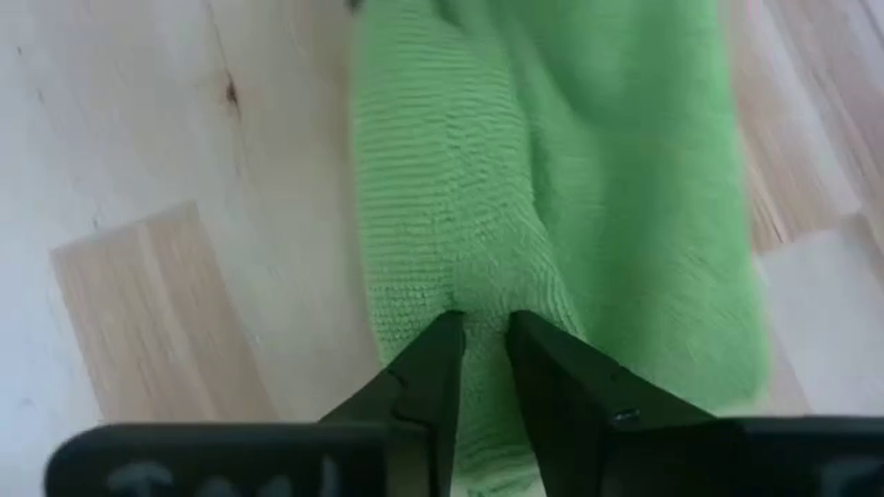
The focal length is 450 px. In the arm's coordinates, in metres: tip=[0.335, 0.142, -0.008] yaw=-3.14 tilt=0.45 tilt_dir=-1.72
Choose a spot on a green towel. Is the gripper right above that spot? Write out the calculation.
Green towel: at (481, 293)
Spot straight below the gripper: (487, 326)
Offset right in the image ≈ -0.002 m
Offset up in the image ≈ 0.008 m
Image right, in the arm's axes = (cos(yaw), sin(yaw)) = (cos(-3.14), sin(-3.14)) = (-1.000, -0.002)
Image up, in the arm's axes = (-sin(yaw), cos(yaw)) = (0.002, -1.000)
Move = offset right × image right + offset up × image up = -0.002 × (-1.000, -0.002) + 0.008 × (0.002, -1.000) = (0.002, -0.008) m
Target = tip + move = (0.335, 0.142) + (0.002, -0.008) = (0.337, 0.134) m
Length of the move = √(0.002² + (-0.008)²) = 0.008 m
Lined up (within 0.02 m)? 0.008 < 0.02, so yes
